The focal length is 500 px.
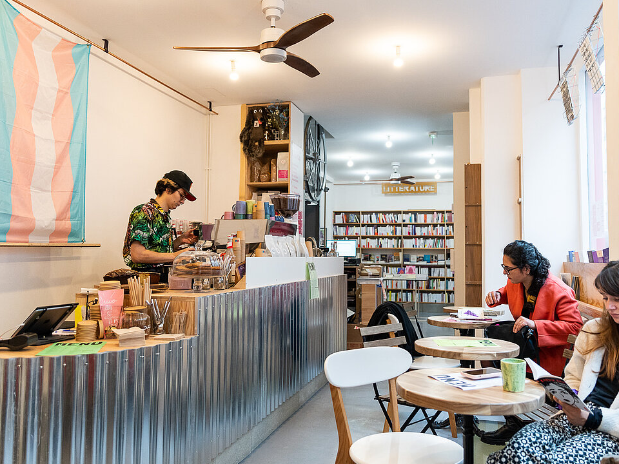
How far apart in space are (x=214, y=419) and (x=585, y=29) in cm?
452

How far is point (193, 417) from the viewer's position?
2712 mm

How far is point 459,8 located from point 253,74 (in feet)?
7.97

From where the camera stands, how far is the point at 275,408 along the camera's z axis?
395 centimetres

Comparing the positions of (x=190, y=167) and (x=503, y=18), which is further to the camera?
(x=190, y=167)

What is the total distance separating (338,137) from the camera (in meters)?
8.87

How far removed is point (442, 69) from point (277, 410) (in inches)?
155

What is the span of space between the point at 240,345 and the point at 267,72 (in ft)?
11.2

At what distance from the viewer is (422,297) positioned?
496 inches

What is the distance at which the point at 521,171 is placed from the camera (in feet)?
17.8

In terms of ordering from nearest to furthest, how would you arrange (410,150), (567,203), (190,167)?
(567,203) < (190,167) < (410,150)

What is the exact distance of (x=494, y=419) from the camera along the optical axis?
430cm

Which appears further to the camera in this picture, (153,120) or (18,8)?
(153,120)

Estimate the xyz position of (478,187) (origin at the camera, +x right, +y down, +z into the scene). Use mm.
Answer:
(2034, -532, 5962)

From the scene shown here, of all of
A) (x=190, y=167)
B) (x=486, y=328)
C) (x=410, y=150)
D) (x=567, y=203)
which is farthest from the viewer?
(x=410, y=150)

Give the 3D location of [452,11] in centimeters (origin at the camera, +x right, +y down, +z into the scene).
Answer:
(121, -186, 418)

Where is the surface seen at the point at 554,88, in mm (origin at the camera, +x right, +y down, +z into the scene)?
(2648, -1554, 5337)

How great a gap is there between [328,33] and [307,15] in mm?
349

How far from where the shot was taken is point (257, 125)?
6.77m

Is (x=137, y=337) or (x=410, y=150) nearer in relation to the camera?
(x=137, y=337)

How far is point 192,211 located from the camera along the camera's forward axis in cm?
660

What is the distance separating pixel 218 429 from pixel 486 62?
14.7 ft

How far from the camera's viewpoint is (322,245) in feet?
28.0
